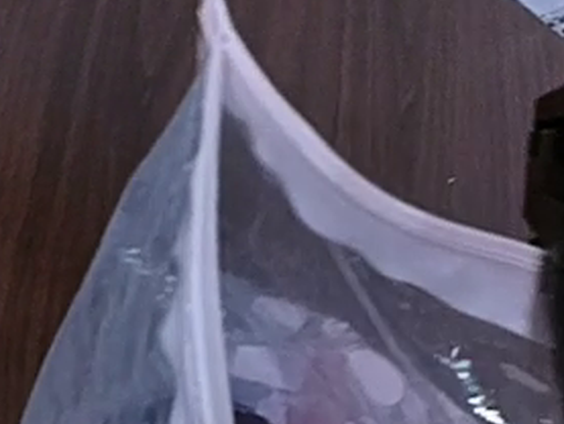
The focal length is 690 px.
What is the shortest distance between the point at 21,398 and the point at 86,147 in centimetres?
13.3

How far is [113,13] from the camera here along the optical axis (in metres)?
0.382

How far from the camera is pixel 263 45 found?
437 mm

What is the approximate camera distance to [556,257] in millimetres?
91

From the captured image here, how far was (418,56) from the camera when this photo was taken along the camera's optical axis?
0.523m

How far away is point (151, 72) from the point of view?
0.386 m

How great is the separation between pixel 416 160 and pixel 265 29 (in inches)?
5.58

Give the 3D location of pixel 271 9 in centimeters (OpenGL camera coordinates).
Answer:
(-0.7, 13.6, -45.0)

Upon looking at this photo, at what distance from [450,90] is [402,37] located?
0.191 feet

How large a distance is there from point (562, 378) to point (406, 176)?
1.288ft

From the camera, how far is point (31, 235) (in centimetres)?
32.4

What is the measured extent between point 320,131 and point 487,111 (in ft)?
0.612

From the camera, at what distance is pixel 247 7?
43.9 centimetres

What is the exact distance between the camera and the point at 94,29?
1.222ft

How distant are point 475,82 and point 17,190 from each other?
384mm

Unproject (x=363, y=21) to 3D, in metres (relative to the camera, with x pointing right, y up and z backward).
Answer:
(0.060, 0.141, -0.497)

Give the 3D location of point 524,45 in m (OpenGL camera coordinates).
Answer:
(0.229, 0.162, -0.622)

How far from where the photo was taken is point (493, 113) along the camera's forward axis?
56.0cm
